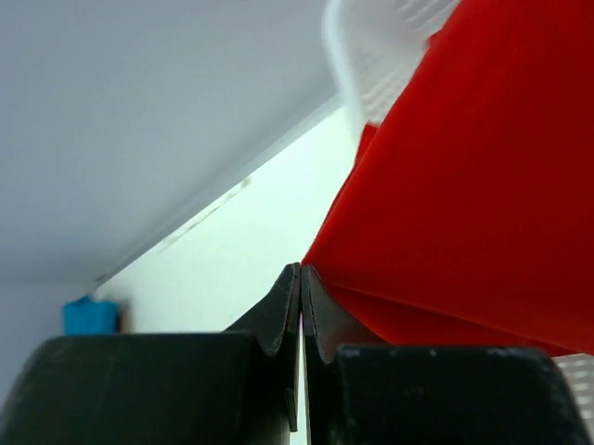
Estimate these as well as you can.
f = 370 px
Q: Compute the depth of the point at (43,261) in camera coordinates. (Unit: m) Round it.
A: about 0.78 m
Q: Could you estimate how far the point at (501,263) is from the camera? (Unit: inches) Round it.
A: about 6 in
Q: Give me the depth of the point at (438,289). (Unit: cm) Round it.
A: about 16 cm
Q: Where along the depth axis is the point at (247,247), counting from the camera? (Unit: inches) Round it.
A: about 21 in
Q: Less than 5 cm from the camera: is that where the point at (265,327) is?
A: no
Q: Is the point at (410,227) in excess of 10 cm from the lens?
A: yes
